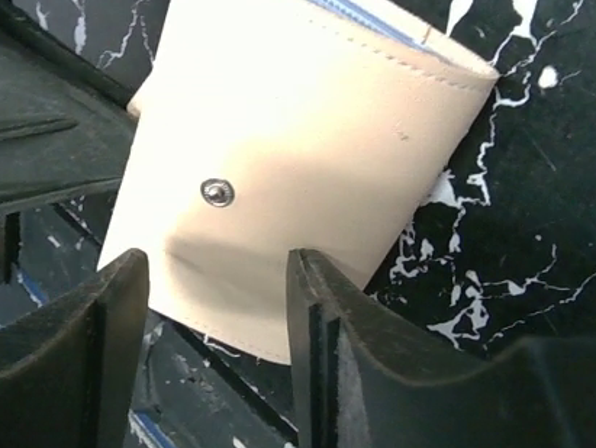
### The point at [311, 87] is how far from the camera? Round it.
~5 inches.

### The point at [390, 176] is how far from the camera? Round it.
~5 inches.

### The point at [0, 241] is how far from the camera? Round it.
~13 inches.

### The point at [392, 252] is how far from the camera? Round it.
~7 inches.

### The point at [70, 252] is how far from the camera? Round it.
~12 inches.

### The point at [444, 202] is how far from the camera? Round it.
~6 inches.

